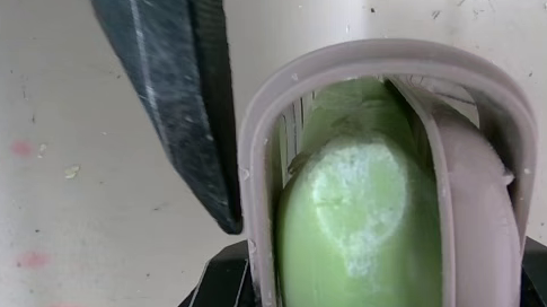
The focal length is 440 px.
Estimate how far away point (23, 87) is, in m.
0.132
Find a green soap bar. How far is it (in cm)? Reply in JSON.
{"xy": [356, 228], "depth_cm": 5.8}
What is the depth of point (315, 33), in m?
0.137
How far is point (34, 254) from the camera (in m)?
0.138
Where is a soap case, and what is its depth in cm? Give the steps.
Location: (490, 200)
Edges: (248, 241), (521, 252)
Apparent size = √((521 - 248)² + (252 - 241)²) = 273 px
Physical size ≈ 3.8 cm
Depth = focal length · physical size / apparent size = 440 · 3.8 / 273 = 6.1 cm
